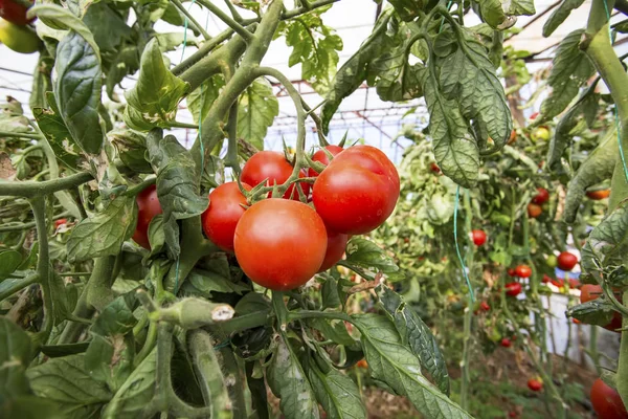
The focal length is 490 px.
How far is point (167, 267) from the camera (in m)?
0.424
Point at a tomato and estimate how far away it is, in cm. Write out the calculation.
Location: (281, 243)
Edges: (236, 228), (323, 257)
Apparent size = sqrt((323 - 236)^2 + (257 - 228)^2) = 92 px
Physical size: about 7.3 cm
Depth = focal length * physical size / apparent size = 490 * 7.3 / 92 = 38.9 cm
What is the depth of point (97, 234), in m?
0.419
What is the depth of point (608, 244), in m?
0.459
